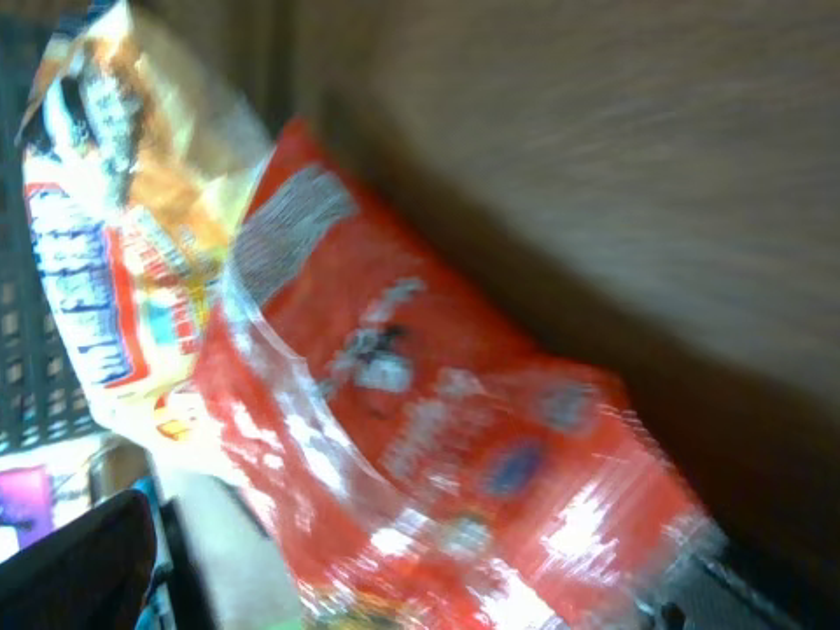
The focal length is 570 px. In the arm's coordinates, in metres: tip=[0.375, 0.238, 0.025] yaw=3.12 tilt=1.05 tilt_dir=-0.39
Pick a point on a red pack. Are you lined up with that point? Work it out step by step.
Red pack: at (468, 499)
Spot straight below the gripper: (454, 502)
Gap right in the image ≈ 0.002 m
Gap up in the image ≈ 0.001 m
Image right, in the arm's axes = (cos(yaw), sin(yaw)) = (cos(3.12), sin(3.12)) = (-1.000, 0.022)
Image up, in the arm's axes = (-sin(yaw), cos(yaw)) = (-0.022, -1.000)
Move = gap right × image right + gap up × image up = 0.002 × (-1.000, 0.022) + 0.001 × (-0.022, -1.000) = (-0.002, -0.001) m
New position = tip + move = (0.375, 0.238) + (-0.002, -0.001) = (0.373, 0.237) m
Distance to move = √((-0.002)² + (-0.001)²) = 0.002 m
Lined up (within 0.02 m)? 0.002 < 0.02, so yes
